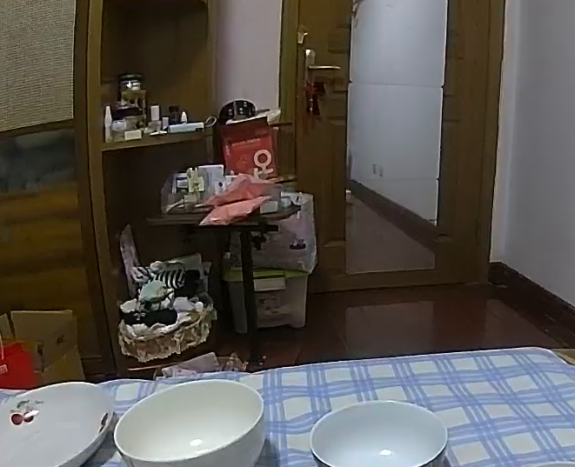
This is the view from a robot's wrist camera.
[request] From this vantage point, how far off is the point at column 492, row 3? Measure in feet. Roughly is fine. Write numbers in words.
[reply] seven feet
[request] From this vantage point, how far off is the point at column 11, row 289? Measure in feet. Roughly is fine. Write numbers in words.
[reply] five feet
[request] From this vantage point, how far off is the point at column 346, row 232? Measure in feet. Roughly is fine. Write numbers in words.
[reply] seven feet
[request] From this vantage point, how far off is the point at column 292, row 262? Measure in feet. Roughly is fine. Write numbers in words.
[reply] six feet
